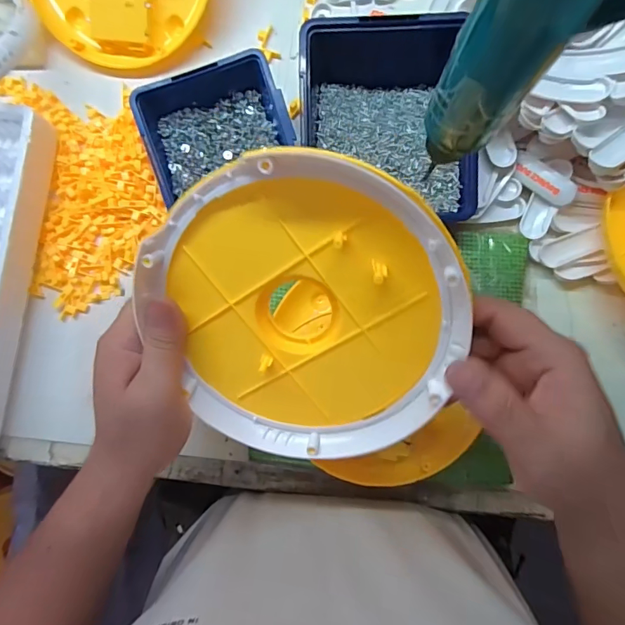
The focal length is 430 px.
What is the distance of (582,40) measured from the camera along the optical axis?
13.87 inches

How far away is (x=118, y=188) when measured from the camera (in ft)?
1.311

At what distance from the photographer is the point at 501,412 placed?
0.204m

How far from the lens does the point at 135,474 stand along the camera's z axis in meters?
0.256

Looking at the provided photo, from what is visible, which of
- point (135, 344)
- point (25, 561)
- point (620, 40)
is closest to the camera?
point (135, 344)

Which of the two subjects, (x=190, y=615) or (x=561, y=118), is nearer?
(x=190, y=615)

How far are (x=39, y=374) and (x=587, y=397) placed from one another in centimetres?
42.9

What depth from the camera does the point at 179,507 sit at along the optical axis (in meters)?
0.483

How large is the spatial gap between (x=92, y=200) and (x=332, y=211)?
0.283 metres

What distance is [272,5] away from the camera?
43.0 cm

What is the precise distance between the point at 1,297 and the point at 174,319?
0.702 ft

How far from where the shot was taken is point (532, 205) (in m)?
0.400

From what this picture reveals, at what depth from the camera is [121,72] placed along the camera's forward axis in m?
0.427

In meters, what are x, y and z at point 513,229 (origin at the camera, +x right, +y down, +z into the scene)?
(0.183, -0.076, 0.402)

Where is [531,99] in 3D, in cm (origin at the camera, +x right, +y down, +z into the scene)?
(18.2, -17.8, 36.5)

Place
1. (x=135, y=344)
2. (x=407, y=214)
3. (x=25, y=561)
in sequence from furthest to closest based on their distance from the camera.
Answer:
(x=25, y=561) > (x=135, y=344) > (x=407, y=214)

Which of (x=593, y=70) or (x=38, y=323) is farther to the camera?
(x=38, y=323)

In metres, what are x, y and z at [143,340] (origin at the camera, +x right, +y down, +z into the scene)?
(-0.099, 0.016, 0.252)

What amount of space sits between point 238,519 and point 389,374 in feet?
0.608

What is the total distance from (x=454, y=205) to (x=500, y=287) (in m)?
0.085

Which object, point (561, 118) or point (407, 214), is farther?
point (561, 118)

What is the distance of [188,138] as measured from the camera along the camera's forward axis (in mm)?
383
